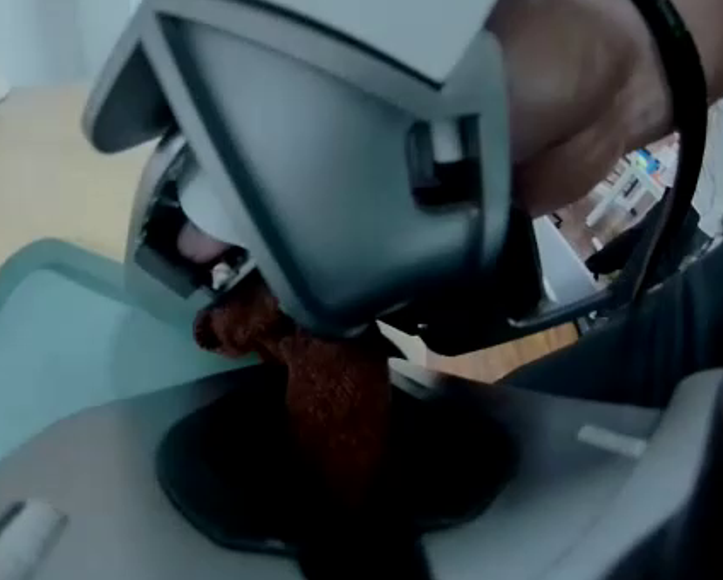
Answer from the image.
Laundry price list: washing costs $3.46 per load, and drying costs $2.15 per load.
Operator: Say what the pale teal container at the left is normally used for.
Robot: Holding or storing things
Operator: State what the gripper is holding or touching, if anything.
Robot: It seems to be holding a soft, reddish-brown item that looks like cloth.
Operator: Looking at this photo, what's the depth of point (312, 417)? (in centimetres) Round it. Tell me briefly.
Robot: The camera depth at point (312, 417) is 6 cm.
Operator: 20 cm: is point (375, 365) farther than that from the camera?
Robot: no
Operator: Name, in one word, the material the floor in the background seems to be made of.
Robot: Wood
Operator: The brown cloth at (328, 386) is how far from the camera? (in centimetres) Round it. Use a full sentence.
Robot: The image puts the brown cloth at (328, 386) at a depth of 7 cm.
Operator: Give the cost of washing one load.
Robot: $3.46 per load
